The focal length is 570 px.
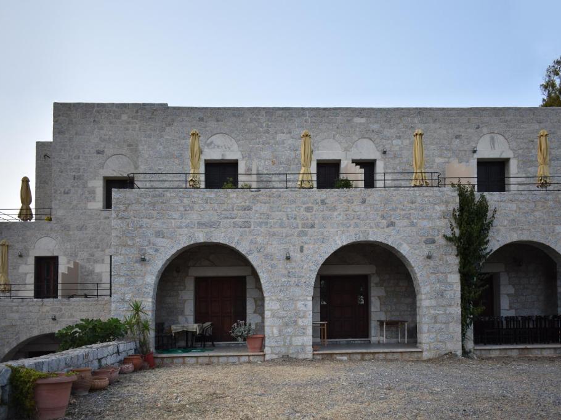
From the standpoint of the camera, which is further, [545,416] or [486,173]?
[486,173]

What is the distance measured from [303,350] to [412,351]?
2455 millimetres

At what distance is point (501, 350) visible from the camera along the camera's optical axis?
1323 centimetres

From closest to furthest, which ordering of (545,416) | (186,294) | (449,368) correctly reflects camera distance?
(545,416) → (449,368) → (186,294)

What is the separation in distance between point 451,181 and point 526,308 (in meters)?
3.89

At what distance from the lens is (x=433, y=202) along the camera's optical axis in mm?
13069

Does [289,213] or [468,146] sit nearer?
[289,213]

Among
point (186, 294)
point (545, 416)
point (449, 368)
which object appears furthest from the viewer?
point (186, 294)

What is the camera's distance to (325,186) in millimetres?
16073

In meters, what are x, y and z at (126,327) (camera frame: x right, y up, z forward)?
(-3.25, -2.48, 12.19)

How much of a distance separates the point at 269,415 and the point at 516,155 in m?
11.6

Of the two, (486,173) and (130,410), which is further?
(486,173)

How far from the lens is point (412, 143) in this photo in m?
15.9

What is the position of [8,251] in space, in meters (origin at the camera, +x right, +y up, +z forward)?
(-7.75, -1.20, 16.56)

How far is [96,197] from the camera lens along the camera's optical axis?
53.8 ft

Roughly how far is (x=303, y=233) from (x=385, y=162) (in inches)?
166

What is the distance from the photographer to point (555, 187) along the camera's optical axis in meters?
15.8

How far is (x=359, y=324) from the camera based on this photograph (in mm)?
14979

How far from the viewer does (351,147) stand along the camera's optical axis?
15.8 m

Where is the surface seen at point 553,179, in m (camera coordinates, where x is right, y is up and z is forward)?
(7.64, 0.84, 15.91)

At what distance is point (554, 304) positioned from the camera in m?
15.0

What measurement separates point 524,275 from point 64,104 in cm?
1360

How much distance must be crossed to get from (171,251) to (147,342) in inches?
78.4
